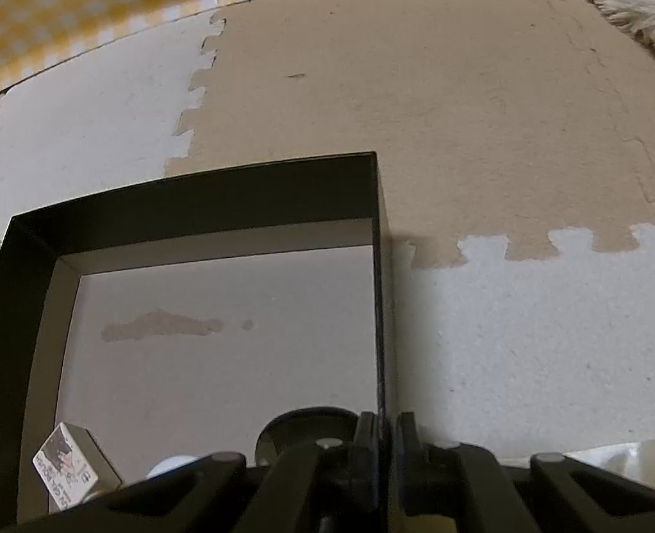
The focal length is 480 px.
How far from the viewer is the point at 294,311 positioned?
0.230 meters

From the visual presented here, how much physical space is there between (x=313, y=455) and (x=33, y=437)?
0.207m

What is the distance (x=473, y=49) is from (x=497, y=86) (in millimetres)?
44

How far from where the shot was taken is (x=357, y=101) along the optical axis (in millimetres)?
296

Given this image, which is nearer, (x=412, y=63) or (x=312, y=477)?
(x=312, y=477)

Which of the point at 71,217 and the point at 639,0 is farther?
the point at 639,0

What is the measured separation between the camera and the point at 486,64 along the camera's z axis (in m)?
0.293

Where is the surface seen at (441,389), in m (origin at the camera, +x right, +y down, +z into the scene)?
(0.050, 0.054, 0.201)

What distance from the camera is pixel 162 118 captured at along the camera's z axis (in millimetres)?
331

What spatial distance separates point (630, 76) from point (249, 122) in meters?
0.268

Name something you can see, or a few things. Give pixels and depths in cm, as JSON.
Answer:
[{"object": "small printed carton", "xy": [66, 469], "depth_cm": 19.3}, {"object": "black box", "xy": [188, 194], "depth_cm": 20.8}]

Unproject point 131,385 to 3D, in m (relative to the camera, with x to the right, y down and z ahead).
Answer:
(-0.104, 0.060, 0.231)

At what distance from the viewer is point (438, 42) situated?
31.2 centimetres

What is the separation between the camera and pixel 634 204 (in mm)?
222

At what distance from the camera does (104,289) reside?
26.3cm

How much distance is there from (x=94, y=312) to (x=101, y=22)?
12.95 inches

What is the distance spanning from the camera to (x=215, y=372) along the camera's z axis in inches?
8.82

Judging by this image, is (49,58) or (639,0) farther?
(49,58)
